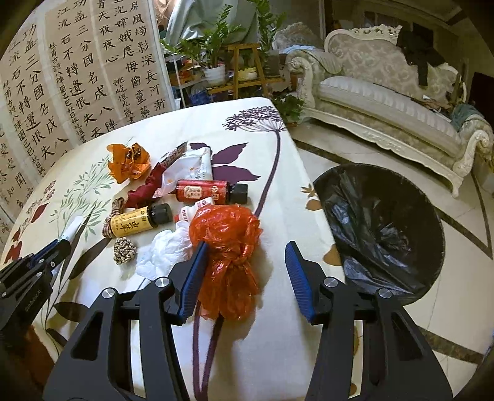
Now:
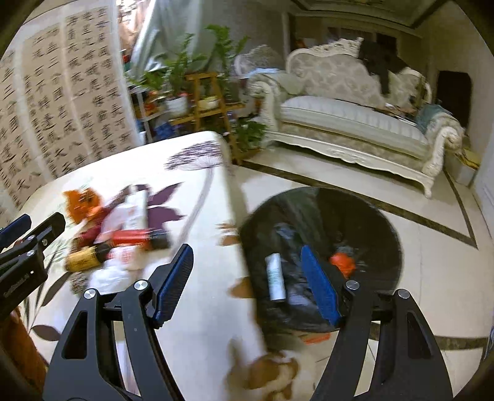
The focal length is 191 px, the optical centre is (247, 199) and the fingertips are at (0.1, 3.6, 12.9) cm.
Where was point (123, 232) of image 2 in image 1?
[193, 182]
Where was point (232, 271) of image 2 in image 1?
[322, 236]
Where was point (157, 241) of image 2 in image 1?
[235, 195]
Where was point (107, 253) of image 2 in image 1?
[165, 214]
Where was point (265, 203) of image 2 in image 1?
[324, 175]
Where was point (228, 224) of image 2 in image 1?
[308, 188]
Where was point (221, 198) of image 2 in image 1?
[297, 161]
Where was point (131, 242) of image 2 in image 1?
[203, 194]
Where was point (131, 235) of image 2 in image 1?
[202, 186]
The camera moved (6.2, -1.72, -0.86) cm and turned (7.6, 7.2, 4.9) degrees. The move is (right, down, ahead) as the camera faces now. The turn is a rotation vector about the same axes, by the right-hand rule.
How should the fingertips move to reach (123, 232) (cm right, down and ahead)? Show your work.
Match in image 1: (193, 182)
Lens distortion: too large to triangulate
Depth ≈ 17.9 cm
Right of the camera ≈ -13.9 cm
Down from the camera ≈ 3.7 cm
From the fingertips = (right, down, depth) − fingertips = (-13.9, 3.7, 17.9) − (0.1, 3.6, 12.9) = (-14.0, 0.1, 5.0) cm
Between the fingers? no
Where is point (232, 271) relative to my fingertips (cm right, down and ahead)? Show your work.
Match in image 1: (322, 236)
Lens distortion: too large to triangulate
Depth ≈ 16.5 cm
Right of the camera ≈ -1.4 cm
Down from the camera ≈ 6.6 cm
From the fingertips = (right, down, depth) − fingertips = (-1.4, 6.6, 16.5) − (0.1, 3.6, 12.9) = (-1.5, 3.0, 3.6) cm
Between the fingers? no
